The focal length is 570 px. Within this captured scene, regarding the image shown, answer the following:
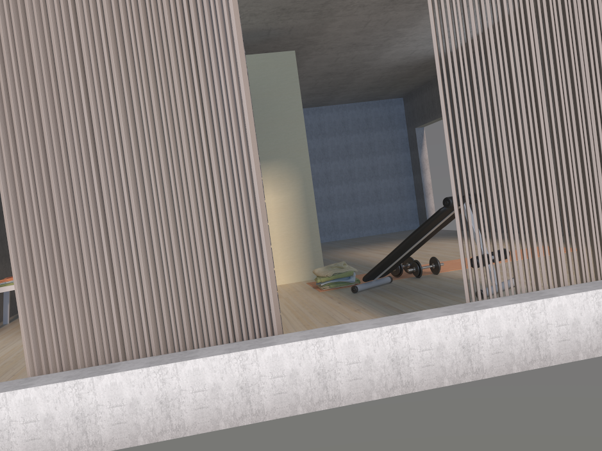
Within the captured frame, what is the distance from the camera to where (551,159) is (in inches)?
112

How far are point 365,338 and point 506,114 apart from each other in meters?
1.31

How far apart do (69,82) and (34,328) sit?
109cm

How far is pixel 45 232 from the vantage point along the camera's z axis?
2447 mm

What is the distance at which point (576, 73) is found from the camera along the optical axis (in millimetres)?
2896

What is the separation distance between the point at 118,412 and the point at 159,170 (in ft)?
3.40

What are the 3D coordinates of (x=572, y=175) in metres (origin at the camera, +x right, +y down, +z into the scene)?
(1.36, -0.25, 2.86)

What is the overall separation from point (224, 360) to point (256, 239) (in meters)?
0.56

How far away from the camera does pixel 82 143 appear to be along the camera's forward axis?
247 cm

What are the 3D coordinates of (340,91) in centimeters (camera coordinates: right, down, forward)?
(72, -242, 1024)

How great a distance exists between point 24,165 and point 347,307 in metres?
2.66

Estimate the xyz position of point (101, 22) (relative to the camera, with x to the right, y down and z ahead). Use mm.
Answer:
(-874, -892, 2472)

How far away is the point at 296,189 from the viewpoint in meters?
6.21

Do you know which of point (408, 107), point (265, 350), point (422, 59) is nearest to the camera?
point (265, 350)

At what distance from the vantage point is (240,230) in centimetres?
261

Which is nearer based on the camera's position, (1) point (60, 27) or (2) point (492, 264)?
(1) point (60, 27)

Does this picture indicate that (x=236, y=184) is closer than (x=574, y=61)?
Yes

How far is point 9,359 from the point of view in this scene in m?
4.13

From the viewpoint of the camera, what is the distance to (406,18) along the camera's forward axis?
642 centimetres

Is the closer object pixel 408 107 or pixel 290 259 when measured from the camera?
pixel 290 259

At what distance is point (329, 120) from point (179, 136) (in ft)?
30.6

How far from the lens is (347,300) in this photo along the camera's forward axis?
4729 millimetres

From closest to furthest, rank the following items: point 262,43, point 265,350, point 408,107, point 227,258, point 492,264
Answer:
1. point 265,350
2. point 227,258
3. point 492,264
4. point 262,43
5. point 408,107
